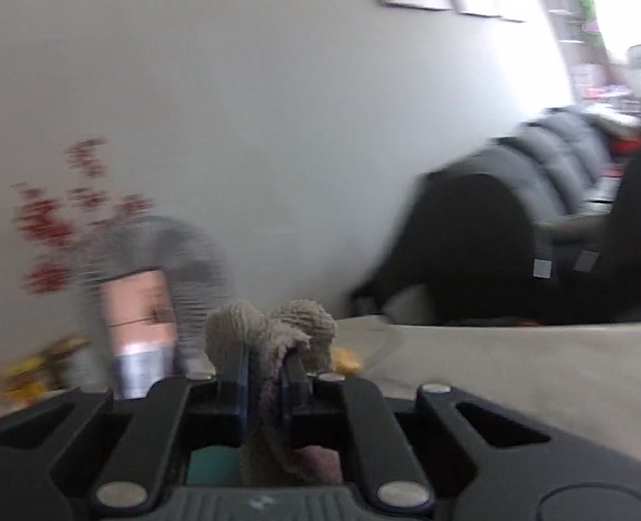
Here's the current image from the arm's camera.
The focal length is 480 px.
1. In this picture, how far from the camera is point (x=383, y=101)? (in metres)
About 1.455 metres.
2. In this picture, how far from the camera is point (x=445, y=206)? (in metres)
About 1.198 metres.
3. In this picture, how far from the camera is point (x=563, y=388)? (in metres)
About 0.396 metres.
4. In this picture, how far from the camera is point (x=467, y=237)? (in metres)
About 1.130 metres.
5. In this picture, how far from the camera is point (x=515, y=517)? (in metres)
About 0.052 metres.
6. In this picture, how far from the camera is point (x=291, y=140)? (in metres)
About 1.164 metres.
